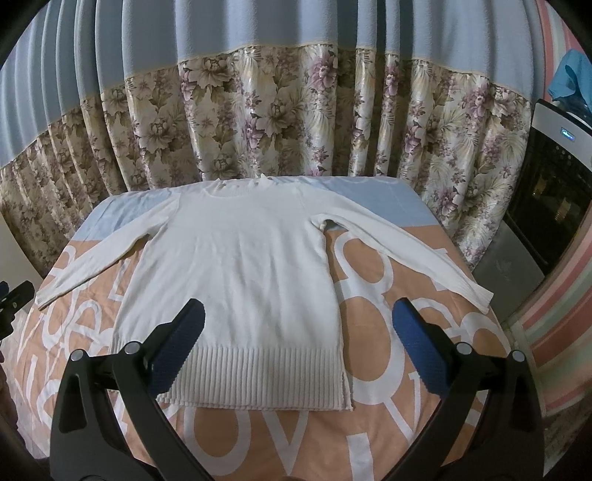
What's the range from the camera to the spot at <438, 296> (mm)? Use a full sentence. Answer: The camera sees the spot at <438, 296> at a depth of 324 mm.
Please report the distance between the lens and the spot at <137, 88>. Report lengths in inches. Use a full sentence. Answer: The spot at <137, 88> has a depth from the camera of 20.3 in.
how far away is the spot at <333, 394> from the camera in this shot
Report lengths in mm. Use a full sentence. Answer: The spot at <333, 394> lies at roughly 225 mm from the camera.
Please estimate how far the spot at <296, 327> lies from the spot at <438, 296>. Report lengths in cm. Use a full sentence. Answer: The spot at <296, 327> and the spot at <438, 296> sit about 24.4 cm from each other.
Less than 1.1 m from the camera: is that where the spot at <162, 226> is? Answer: yes
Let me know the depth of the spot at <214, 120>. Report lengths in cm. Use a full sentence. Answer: Measured from the camera, the spot at <214, 120> is 71.1 cm away.
